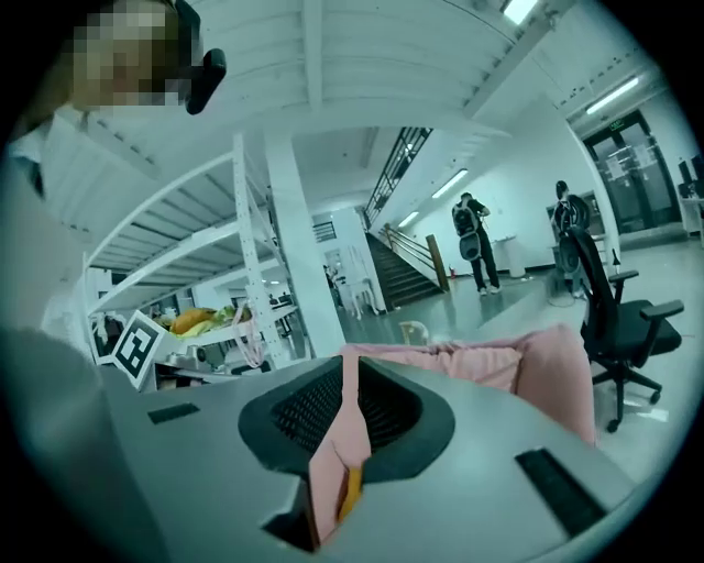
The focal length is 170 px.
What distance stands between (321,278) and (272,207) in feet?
2.37

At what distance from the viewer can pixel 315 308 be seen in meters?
1.05

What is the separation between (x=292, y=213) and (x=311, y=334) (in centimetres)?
83.7

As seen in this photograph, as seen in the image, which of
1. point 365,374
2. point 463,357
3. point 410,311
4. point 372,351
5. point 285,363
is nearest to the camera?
point 365,374

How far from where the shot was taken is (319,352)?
3.382 ft

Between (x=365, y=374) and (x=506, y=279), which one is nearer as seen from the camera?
(x=365, y=374)

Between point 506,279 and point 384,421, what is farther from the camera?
point 506,279

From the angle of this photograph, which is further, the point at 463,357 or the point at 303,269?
the point at 303,269

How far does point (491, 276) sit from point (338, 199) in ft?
16.65

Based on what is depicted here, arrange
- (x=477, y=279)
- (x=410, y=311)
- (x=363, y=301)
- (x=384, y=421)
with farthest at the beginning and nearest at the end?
(x=363, y=301) → (x=410, y=311) → (x=477, y=279) → (x=384, y=421)

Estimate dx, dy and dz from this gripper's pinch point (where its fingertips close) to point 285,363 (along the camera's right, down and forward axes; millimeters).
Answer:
(-256, 284, 478)

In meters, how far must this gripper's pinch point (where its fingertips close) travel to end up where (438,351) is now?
0.37

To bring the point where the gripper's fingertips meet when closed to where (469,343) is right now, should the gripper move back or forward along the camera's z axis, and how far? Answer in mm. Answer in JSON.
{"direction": "forward", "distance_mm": 237}

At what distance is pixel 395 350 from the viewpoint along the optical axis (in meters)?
0.44

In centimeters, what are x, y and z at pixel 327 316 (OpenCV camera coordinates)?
(-16.4, 25.0, 106.0)

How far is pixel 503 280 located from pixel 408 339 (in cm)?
266.8

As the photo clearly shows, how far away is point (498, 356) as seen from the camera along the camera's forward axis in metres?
0.26

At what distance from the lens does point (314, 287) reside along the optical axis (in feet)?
3.49

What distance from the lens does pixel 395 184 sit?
13.151 feet

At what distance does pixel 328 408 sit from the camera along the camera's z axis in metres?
0.09

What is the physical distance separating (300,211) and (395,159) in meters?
3.75

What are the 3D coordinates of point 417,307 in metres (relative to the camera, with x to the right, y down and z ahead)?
(1.179, 0.533, 2.858)

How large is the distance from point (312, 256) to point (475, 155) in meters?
3.96

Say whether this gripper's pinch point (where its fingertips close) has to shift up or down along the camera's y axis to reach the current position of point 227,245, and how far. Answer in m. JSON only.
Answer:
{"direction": "up", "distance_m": 0.212}

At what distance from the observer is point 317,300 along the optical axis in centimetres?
105.9

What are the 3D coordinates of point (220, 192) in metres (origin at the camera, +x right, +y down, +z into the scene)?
(-0.850, -0.549, 0.833)

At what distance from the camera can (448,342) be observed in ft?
1.24
